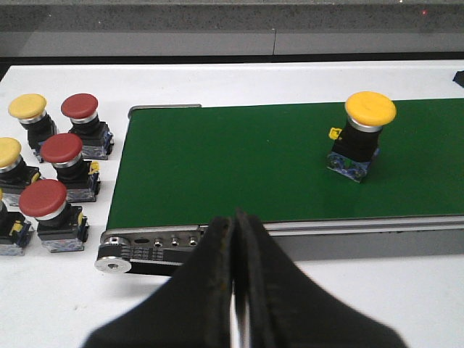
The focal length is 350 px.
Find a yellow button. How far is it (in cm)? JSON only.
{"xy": [373, 109], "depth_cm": 28.1}
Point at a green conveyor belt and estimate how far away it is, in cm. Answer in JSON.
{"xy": [197, 163], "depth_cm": 33.8}
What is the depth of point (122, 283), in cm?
33.1
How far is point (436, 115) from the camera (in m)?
0.382
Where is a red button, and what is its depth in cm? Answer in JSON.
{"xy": [80, 106], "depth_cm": 38.1}
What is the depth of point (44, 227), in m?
0.326
